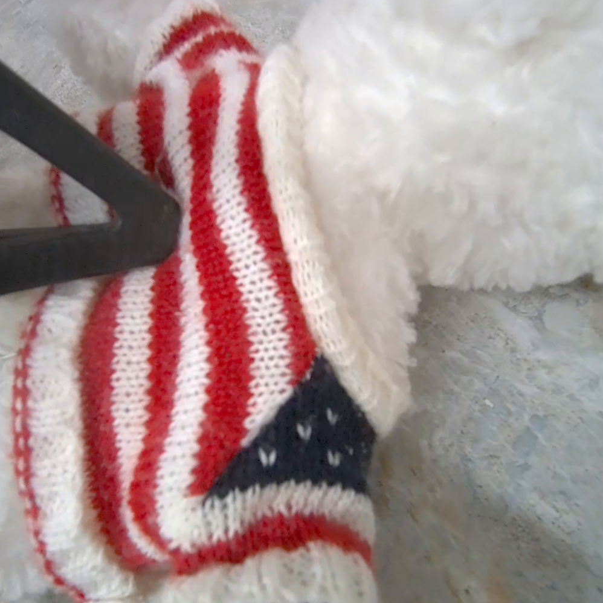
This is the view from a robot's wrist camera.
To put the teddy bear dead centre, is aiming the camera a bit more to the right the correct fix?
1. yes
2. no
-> 1
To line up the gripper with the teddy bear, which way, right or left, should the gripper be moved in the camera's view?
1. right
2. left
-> 1
